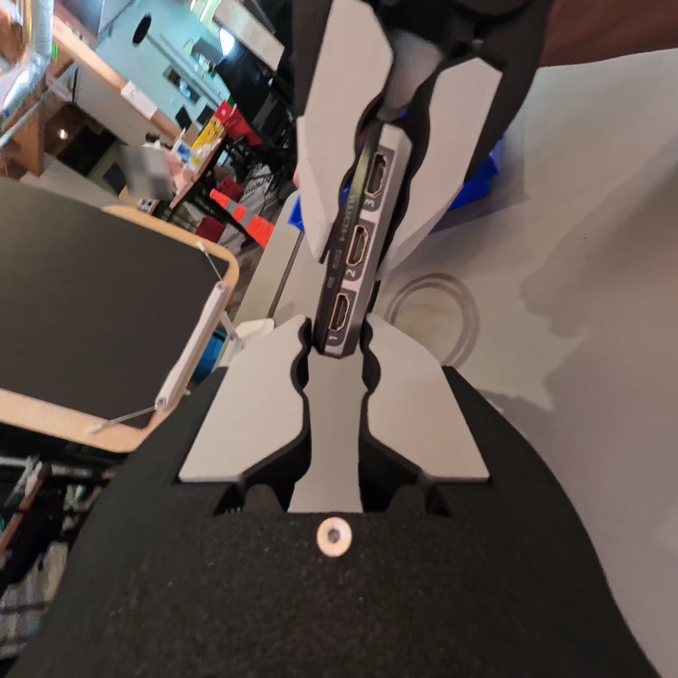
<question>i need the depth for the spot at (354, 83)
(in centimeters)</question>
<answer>10.8 centimeters</answer>
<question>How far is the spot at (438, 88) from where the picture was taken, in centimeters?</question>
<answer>11.1 centimeters</answer>
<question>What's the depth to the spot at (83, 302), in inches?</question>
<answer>16.0 inches</answer>
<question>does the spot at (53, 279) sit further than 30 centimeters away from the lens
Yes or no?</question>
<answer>Yes</answer>
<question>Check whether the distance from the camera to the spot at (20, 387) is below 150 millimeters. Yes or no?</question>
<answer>No</answer>
